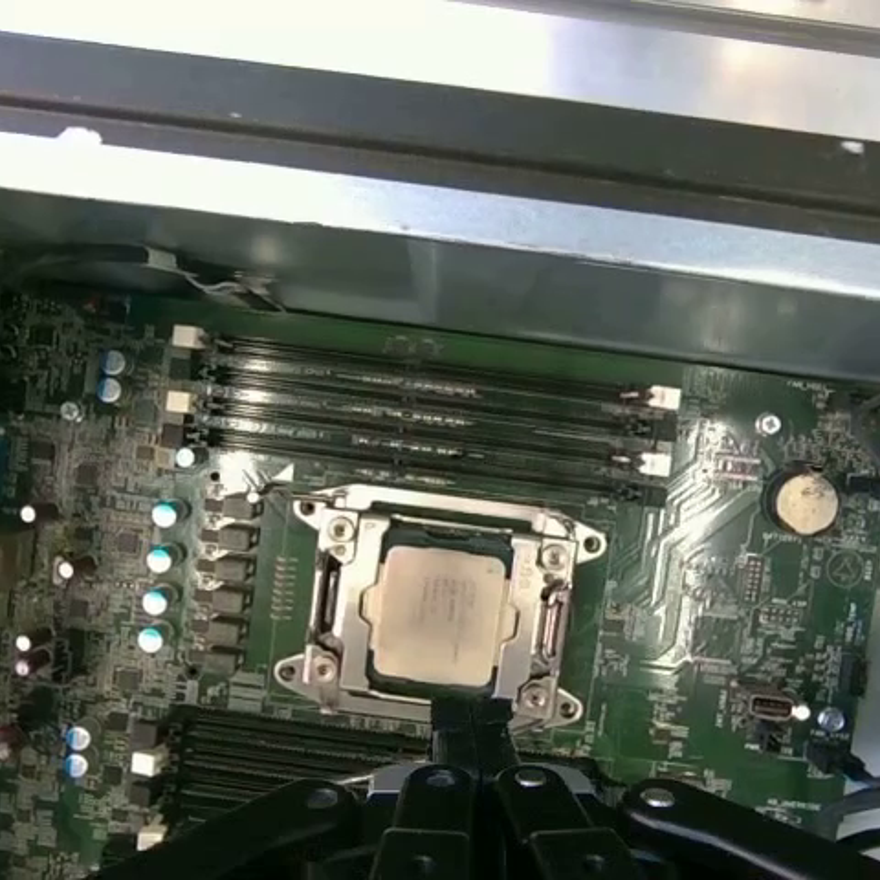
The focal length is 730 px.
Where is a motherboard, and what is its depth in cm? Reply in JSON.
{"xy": [297, 517], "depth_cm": 24.0}
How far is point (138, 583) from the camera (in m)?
0.242
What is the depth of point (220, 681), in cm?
24.3
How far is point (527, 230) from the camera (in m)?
0.089
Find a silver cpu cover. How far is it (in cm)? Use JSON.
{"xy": [459, 609], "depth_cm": 23.2}
